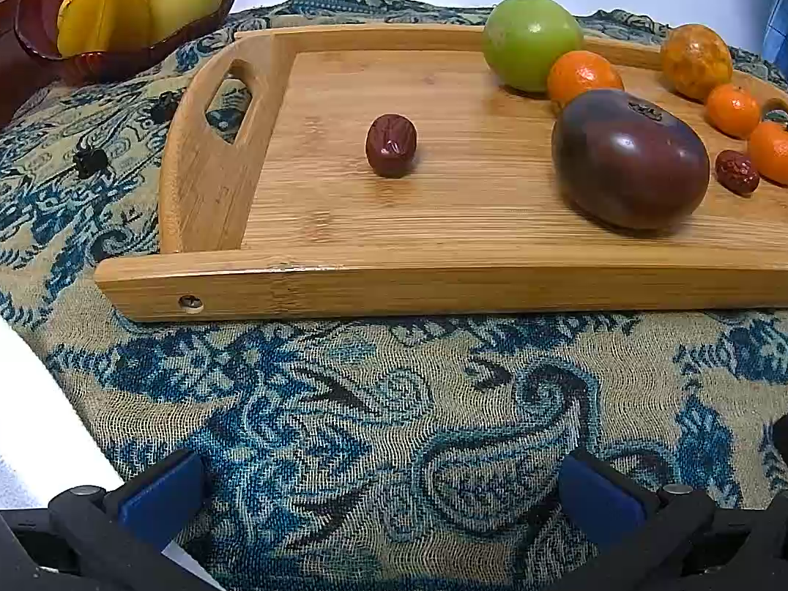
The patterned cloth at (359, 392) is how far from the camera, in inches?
6.5in
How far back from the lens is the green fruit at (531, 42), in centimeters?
26.0cm
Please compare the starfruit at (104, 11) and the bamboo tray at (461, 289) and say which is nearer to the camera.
the bamboo tray
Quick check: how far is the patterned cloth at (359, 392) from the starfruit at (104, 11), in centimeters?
38.2cm
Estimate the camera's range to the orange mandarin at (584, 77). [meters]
0.239m
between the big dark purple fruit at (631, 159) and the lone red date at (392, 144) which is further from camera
the lone red date
